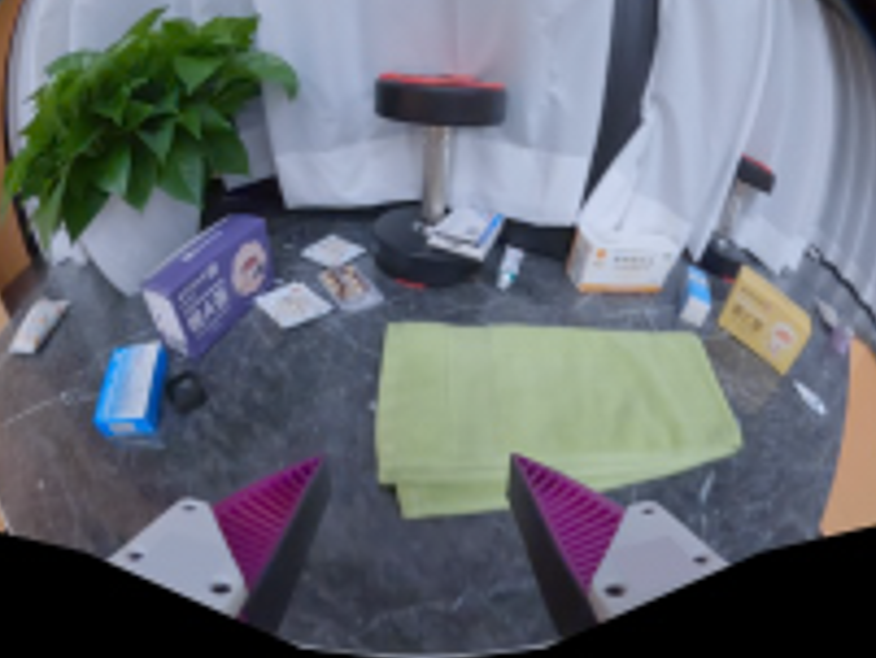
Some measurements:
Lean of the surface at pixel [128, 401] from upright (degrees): 89°
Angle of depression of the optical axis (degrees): 41°
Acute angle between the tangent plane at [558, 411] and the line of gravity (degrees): 88°
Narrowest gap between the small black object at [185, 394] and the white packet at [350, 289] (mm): 199 mm
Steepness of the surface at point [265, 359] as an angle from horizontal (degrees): 0°
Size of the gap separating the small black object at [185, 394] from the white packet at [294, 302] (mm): 124 mm
